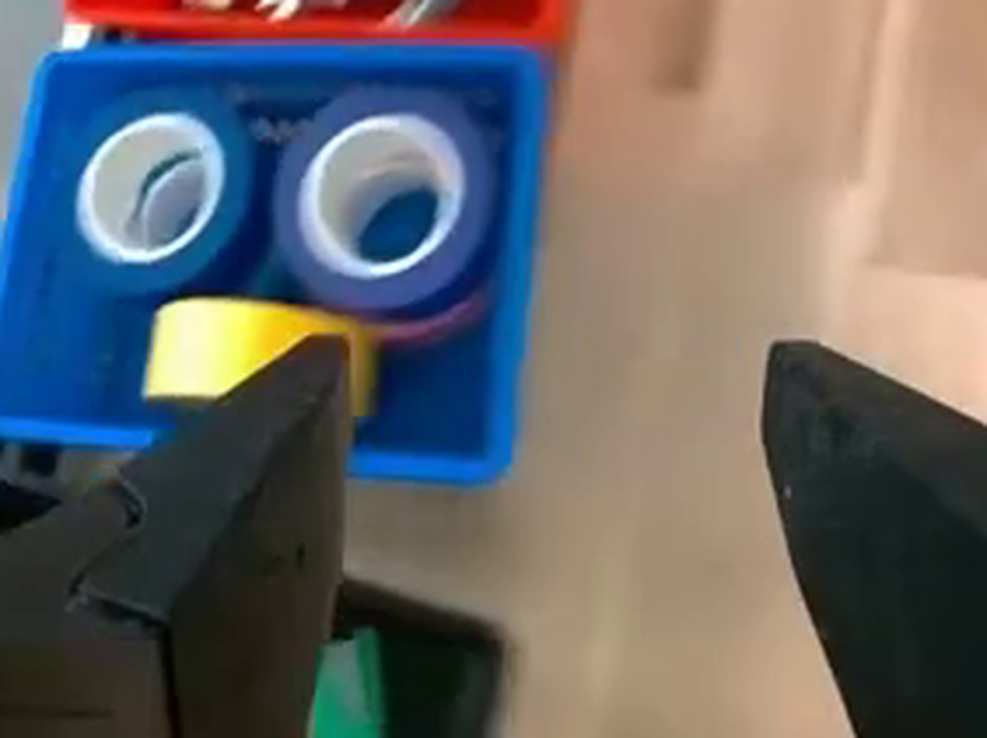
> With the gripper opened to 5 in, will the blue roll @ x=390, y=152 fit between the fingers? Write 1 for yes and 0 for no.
1
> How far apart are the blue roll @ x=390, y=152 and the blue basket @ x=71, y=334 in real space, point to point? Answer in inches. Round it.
4 in
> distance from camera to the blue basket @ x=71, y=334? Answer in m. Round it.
0.32 m
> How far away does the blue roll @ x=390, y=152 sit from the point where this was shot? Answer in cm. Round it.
31 cm
